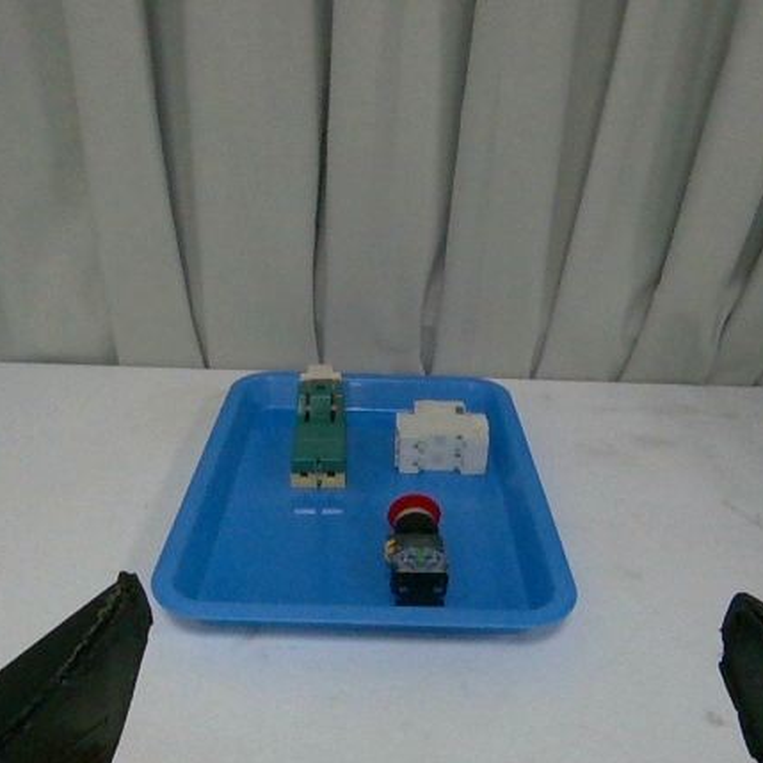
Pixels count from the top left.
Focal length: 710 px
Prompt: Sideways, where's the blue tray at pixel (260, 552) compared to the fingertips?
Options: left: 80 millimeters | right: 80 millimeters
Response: left: 80 millimeters

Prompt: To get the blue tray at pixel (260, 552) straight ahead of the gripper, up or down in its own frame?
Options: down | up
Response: down

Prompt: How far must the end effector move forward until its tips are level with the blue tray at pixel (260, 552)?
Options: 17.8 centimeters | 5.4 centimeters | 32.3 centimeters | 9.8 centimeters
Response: 32.3 centimeters

